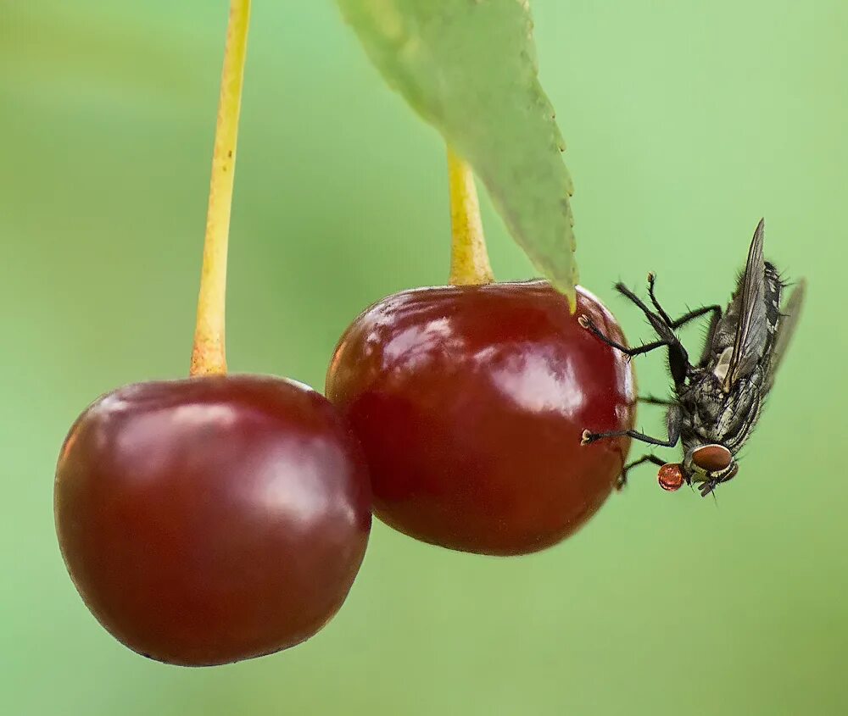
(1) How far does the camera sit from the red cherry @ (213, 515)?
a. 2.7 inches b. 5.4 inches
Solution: a. 2.7 inches
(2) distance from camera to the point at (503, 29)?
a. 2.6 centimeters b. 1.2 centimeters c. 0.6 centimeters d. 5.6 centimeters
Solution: d. 5.6 centimeters
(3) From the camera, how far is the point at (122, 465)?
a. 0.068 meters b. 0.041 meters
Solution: a. 0.068 meters
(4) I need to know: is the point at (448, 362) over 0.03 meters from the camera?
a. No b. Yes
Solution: b. Yes
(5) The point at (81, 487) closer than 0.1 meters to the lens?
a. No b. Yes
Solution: b. Yes
